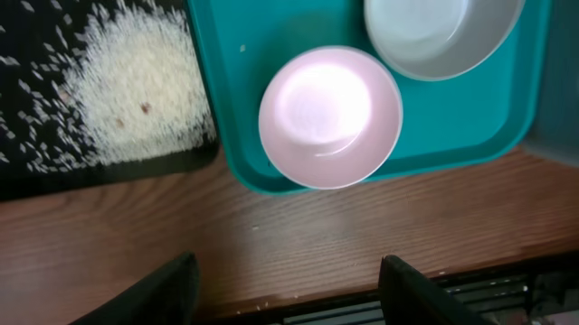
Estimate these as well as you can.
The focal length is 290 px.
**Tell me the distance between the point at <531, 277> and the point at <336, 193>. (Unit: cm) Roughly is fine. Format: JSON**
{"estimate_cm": 27}

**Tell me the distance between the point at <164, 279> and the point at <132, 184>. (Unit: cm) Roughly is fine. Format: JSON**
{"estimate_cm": 28}

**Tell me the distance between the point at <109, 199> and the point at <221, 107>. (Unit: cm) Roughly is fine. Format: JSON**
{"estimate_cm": 16}

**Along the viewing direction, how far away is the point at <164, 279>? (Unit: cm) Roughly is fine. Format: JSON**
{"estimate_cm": 7}

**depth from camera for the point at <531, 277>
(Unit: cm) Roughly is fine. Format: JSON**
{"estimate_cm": 36}

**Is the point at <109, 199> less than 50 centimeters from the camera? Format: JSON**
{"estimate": true}

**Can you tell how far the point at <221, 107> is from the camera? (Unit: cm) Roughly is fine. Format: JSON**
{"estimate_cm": 28}

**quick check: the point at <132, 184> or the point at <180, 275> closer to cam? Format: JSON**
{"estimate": "point at <180, 275>"}

